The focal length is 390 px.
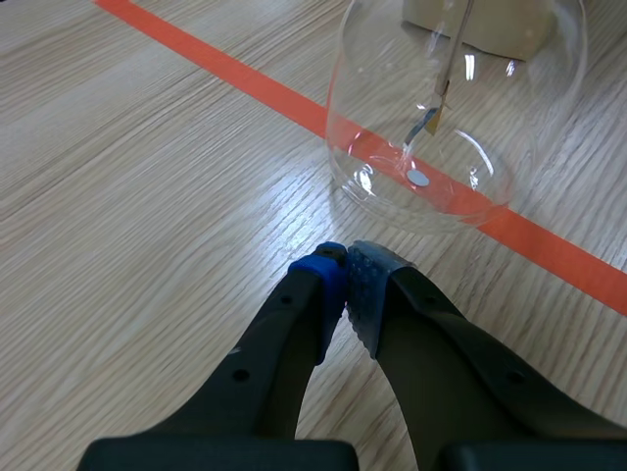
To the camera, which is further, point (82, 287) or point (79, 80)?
point (79, 80)

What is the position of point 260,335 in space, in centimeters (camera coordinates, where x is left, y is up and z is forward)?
(1.2, -1.9, 7.9)

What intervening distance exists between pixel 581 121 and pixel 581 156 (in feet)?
0.09

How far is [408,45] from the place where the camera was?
254 mm

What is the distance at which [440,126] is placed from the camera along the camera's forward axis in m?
0.21

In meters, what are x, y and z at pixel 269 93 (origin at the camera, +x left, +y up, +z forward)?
(0.029, 0.091, 0.233)

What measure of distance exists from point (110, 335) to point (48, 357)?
25 mm

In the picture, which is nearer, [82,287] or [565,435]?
[565,435]

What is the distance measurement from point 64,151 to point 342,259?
18.5cm

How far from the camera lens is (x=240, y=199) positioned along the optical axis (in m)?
0.19

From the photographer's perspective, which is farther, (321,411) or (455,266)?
(455,266)

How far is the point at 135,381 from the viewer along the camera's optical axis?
0.485 ft

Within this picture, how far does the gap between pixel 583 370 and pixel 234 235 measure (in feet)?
0.50

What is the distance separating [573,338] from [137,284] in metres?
0.18

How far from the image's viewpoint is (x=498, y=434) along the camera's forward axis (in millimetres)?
62

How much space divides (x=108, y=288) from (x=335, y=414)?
0.11 metres

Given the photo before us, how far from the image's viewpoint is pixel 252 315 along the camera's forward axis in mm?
160

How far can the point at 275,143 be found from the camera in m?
0.21

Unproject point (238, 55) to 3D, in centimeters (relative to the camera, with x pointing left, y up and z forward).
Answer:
(5.2, 12.6, 25.5)

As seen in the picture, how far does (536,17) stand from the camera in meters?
0.22

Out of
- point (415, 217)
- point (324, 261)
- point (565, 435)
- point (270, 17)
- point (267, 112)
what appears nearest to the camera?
point (565, 435)

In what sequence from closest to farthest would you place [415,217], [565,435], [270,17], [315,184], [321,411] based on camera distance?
[565,435]
[321,411]
[415,217]
[315,184]
[270,17]

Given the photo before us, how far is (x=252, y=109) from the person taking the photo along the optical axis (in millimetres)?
226
